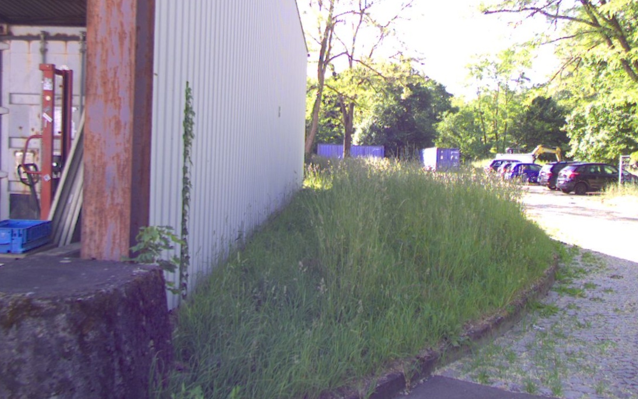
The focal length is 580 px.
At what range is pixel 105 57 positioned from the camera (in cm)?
338

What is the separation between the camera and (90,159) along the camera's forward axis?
344 cm

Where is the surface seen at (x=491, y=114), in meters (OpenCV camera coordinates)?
(22.21, -10.60, 74.36)

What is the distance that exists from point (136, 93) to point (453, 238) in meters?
4.23

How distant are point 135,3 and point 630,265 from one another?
811 centimetres

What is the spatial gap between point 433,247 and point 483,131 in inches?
2749

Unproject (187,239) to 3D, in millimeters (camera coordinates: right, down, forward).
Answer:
(-1103, 320, 4870)

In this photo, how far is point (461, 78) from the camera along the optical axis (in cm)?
7463

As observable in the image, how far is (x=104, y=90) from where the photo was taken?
134 inches

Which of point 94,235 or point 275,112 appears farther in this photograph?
point 275,112

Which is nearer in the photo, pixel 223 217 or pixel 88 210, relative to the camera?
pixel 88 210

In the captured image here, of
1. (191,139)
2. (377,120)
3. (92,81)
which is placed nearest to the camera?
(92,81)

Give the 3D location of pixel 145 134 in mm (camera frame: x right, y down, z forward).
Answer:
(-1132, -410, 3736)

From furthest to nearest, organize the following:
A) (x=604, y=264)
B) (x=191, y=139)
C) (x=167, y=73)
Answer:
(x=604, y=264)
(x=191, y=139)
(x=167, y=73)

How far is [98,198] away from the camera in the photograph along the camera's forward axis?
3460mm

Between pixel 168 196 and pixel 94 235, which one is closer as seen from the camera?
pixel 94 235

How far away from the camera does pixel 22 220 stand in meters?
3.82

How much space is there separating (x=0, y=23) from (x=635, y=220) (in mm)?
15692

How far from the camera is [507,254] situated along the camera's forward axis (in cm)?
741

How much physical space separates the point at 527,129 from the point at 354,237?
7177 centimetres

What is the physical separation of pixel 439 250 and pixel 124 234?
11.9 ft

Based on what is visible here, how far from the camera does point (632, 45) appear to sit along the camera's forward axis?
68.1 feet

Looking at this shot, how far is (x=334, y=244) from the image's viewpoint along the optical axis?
19.1 feet
